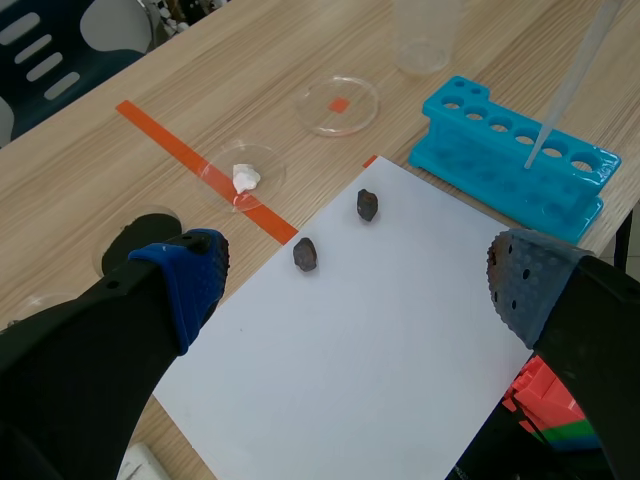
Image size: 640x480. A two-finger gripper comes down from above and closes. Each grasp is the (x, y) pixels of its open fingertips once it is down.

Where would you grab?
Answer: [[345, 212], [389, 209]]

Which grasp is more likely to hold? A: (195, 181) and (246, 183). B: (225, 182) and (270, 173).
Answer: B

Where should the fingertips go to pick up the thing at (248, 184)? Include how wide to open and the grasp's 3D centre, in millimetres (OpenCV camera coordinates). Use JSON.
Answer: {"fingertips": [[224, 188], [267, 169]], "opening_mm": 48, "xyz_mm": [-79, -70, 404]}

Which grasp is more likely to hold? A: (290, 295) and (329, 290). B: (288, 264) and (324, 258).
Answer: B

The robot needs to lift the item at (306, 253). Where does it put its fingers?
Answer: [[284, 262], [328, 254]]

